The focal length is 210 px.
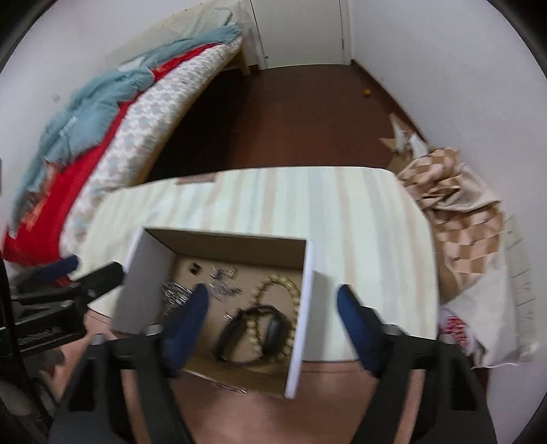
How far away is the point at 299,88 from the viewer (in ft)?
4.265

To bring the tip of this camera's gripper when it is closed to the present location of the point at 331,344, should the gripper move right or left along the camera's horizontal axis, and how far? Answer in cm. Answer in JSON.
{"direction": "right", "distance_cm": 5.6}

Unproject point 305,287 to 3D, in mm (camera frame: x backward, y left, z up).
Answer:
(-140, -23, -38)

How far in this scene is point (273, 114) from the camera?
1144mm

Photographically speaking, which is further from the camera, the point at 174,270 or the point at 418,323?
the point at 174,270

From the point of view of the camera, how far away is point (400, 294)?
7.25 inches

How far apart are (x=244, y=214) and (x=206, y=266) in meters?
0.080

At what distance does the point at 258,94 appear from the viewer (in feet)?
4.355

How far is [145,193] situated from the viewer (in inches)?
12.78

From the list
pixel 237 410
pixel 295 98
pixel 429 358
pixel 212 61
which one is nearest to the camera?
pixel 429 358

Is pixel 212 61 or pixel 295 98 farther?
pixel 295 98

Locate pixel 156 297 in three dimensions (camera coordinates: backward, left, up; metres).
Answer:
(-0.214, 0.137, -0.078)

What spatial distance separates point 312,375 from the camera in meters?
0.165

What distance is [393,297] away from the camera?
0.184m

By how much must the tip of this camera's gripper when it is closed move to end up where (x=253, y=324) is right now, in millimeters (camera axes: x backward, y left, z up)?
(-62, 20, -54)

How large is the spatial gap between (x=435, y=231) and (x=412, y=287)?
36.0 centimetres

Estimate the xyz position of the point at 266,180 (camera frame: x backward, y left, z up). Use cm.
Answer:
(-28.5, 0.8, 7.0)

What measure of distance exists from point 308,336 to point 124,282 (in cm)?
18.9

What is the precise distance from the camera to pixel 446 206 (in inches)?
17.24

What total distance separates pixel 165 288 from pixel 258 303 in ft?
0.382

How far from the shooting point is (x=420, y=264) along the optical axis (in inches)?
7.63

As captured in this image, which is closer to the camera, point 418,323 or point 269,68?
point 418,323

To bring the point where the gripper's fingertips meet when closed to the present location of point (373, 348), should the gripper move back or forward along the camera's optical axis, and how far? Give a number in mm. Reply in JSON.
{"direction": "back", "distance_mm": 65}

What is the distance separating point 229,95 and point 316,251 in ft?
5.483

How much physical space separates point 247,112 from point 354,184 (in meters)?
1.225

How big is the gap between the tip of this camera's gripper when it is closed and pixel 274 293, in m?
0.085

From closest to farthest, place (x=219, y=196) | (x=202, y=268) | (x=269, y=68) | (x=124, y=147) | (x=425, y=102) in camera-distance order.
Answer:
(x=202, y=268) → (x=219, y=196) → (x=124, y=147) → (x=425, y=102) → (x=269, y=68)
